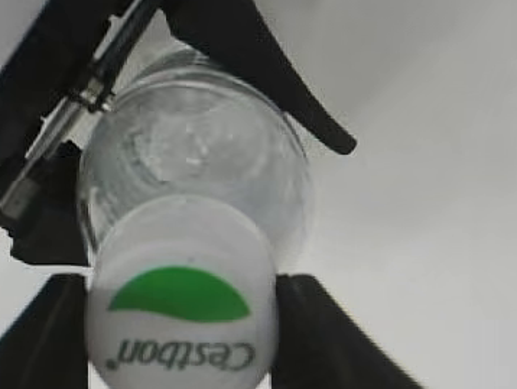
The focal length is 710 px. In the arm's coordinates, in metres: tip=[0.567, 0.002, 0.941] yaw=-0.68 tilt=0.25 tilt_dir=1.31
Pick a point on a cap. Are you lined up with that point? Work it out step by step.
Cap: at (175, 323)
Going straight down, the gripper lands at: (182, 326)
Gap right in the picture ≈ -0.001 m
Gap up in the picture ≈ 0.006 m
Picture right, in the arm's axes = (cos(yaw), sin(yaw)) = (cos(-0.68), sin(-0.68)) = (0.778, -0.629)
Picture up, in the arm's axes = (-sin(yaw), cos(yaw)) = (0.629, 0.778)
Move = gap right × picture right + gap up × picture up = -0.001 × (0.778, -0.629) + 0.006 × (0.629, 0.778) = (0.003, 0.005) m
Target = tip + move = (0.567, 0.002) + (0.003, 0.005) = (0.570, 0.007) m
Length of the move = √(0.003² + 0.005²) = 0.006 m
Lined up (within 0.02 m)? 0.006 < 0.02, so yes
